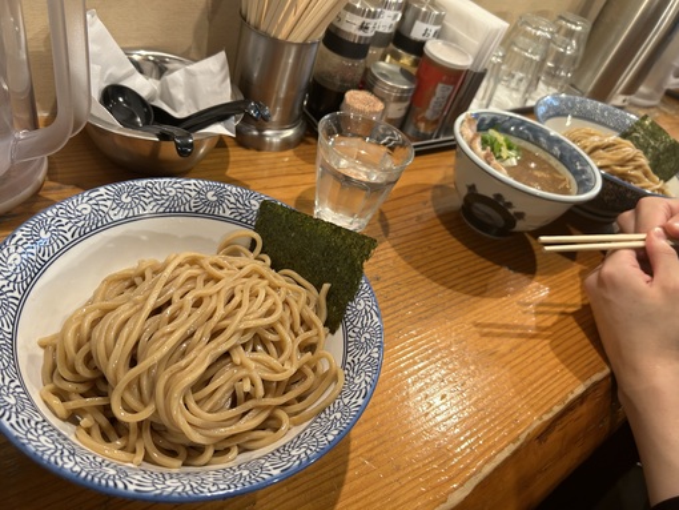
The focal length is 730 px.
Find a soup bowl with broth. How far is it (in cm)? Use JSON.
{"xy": [523, 181], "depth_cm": 74.7}
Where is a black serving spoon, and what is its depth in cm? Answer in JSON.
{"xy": [197, 116], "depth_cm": 65.6}
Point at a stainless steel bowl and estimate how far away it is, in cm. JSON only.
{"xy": [145, 143], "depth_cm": 60.7}
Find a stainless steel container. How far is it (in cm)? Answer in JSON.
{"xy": [273, 88], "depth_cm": 72.1}
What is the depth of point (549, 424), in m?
0.591
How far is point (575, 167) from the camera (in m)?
0.764
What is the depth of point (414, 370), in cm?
59.1
